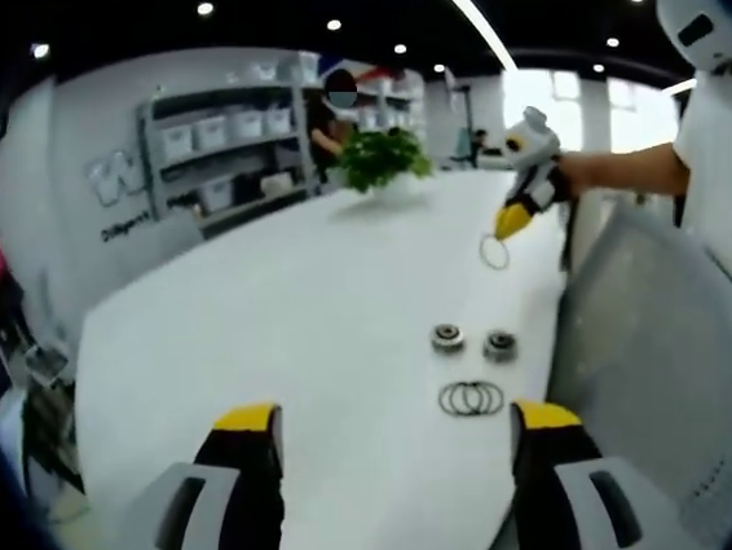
From where the picture was taken, the point at column 380, row 255 is about 60.2 cm away.
Of the point at column 278, row 253 and the point at column 180, row 167, the one nearer the lens is the point at column 278, row 253.
Weighing the point at column 217, row 127 against the point at column 233, row 338 for camera distance, the nearer is the point at column 233, row 338.
Looking through the camera, the point at column 348, row 298 is about 45.9 cm away.
From the lens, the point at column 409, row 48 is about 354.8 cm away.
As the crow flies, the point at column 233, row 338 to the point at column 409, row 48 is 520.2 cm.
